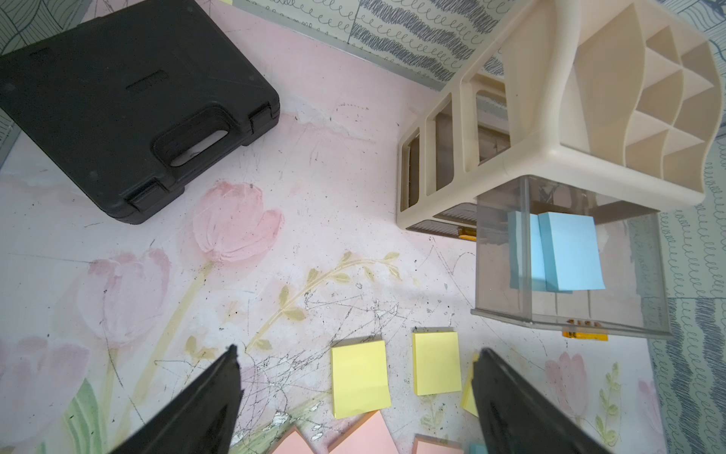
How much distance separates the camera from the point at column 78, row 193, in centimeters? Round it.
About 30 cm from the camera.

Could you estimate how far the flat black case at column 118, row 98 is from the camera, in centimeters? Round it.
The depth is 27 cm.

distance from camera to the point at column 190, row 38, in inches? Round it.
Around 12 in.

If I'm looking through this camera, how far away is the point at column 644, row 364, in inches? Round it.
Depth: 21 in.

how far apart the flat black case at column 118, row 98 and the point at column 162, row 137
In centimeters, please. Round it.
That's roughly 5 cm.

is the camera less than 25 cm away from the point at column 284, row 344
No.

